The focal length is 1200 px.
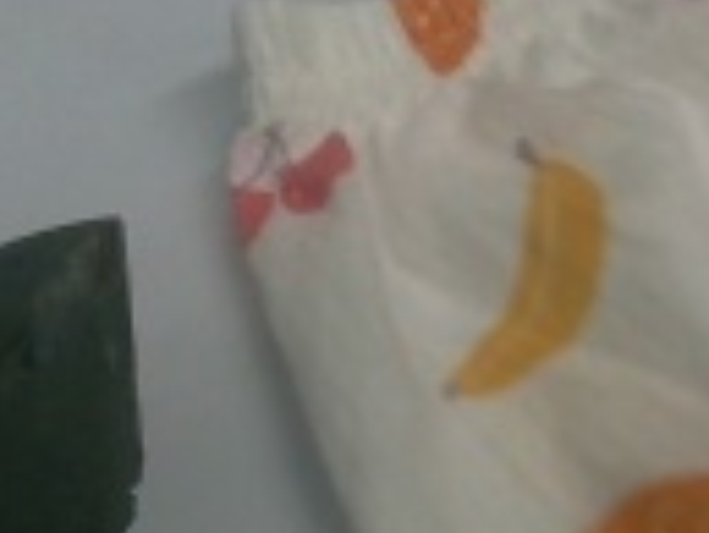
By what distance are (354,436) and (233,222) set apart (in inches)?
1.67

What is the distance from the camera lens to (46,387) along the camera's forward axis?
0.084m

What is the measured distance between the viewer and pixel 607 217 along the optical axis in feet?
0.581

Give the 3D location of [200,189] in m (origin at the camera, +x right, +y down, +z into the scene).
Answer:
(-0.024, -0.012, 0.192)

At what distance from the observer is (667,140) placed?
18.6cm

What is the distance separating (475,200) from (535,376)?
3.0 centimetres

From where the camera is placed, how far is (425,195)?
0.601ft

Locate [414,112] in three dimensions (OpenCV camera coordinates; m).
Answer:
(0.010, -0.025, 0.191)

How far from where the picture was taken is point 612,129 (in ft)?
0.607

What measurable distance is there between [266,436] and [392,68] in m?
0.064

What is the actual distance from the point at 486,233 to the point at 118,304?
0.091 metres

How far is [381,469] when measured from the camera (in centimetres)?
16.2

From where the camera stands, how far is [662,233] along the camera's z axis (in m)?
0.177

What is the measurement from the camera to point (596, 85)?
0.191 m

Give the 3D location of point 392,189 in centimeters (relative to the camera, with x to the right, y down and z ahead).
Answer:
(0.6, -1.2, 18.3)

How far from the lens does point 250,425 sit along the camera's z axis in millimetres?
168
